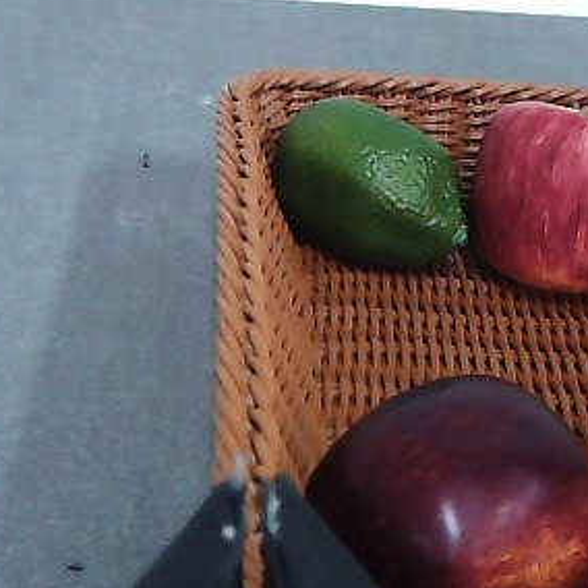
For a 10 cm opening, is the green fruit narrow enough? Answer yes or no.
Answer: yes
What distance is the green fruit from the camera at? A rough figure will do.
Answer: 35 cm
camera to the basket distance pls
A rough figure will do.
Answer: 34 cm
